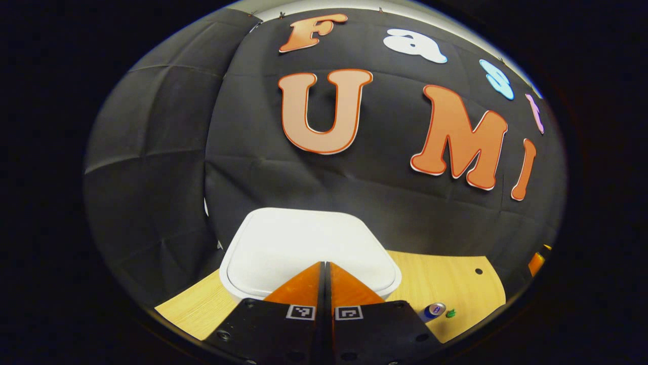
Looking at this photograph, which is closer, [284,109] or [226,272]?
[226,272]

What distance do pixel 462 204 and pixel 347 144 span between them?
0.485 meters

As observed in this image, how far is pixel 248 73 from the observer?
1.594 feet

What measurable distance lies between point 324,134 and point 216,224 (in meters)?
0.704

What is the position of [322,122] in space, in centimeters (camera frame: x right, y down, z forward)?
(-0.4, -23.2, 50.5)

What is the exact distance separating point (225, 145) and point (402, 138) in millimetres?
669

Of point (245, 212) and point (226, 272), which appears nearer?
point (226, 272)

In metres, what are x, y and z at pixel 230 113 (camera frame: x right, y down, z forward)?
(-0.393, -0.337, 0.540)

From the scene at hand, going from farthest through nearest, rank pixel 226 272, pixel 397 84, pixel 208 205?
pixel 208 205 > pixel 397 84 > pixel 226 272

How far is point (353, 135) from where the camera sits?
48.0 centimetres

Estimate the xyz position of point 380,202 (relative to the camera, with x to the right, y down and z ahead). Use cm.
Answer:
(19.2, 7.1, 52.1)

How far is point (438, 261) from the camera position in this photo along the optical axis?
0.508 metres

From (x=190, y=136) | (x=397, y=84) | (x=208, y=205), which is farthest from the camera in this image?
(x=208, y=205)

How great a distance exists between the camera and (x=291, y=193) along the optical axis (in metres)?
0.602

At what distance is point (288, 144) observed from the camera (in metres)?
0.558

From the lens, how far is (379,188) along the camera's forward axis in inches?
20.02

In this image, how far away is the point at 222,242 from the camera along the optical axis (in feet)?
2.277

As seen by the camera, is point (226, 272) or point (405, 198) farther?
point (405, 198)

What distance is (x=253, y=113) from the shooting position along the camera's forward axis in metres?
0.541

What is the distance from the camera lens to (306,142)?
536 millimetres

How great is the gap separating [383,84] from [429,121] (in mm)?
194

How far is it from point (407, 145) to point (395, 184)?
14.9 cm

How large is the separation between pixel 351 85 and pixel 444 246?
76.9 centimetres
